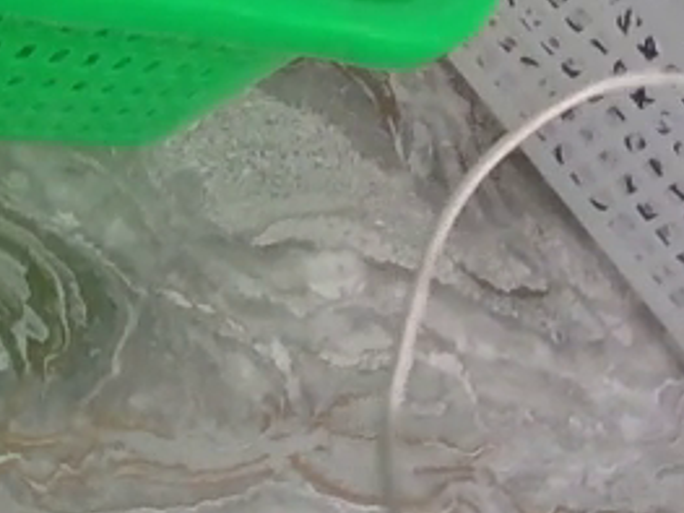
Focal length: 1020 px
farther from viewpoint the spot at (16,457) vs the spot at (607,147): spot at (607,147)
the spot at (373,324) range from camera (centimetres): 30
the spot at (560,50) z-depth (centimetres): 34
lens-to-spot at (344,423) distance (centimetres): 27
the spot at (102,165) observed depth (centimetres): 26
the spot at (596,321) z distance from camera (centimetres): 36
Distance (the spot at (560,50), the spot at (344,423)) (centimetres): 15
